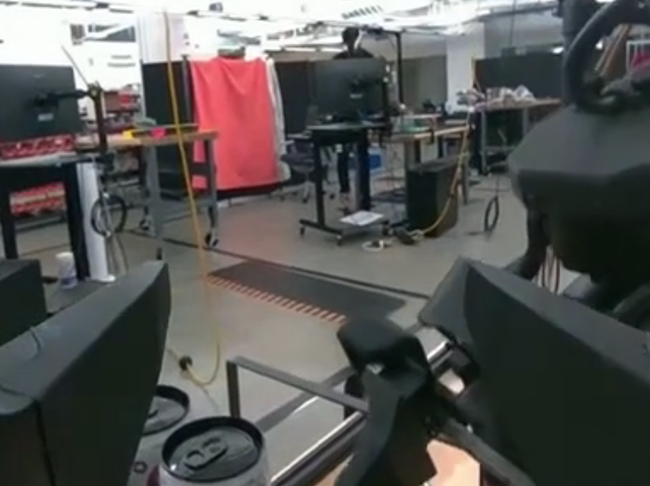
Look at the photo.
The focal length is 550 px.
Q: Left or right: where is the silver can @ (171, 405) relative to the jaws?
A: left
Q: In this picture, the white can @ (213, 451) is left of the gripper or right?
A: left
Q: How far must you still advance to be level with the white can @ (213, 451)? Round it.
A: 12 cm
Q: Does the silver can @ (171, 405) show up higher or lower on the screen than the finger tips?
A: lower
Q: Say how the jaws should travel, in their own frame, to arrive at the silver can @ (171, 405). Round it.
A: left by 7 cm; down by 18 cm; forward by 17 cm
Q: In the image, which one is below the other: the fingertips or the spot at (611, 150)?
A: the fingertips
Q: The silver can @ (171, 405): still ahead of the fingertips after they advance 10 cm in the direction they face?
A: yes
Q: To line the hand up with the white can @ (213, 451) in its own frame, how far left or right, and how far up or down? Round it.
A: left by 4 cm; down by 17 cm
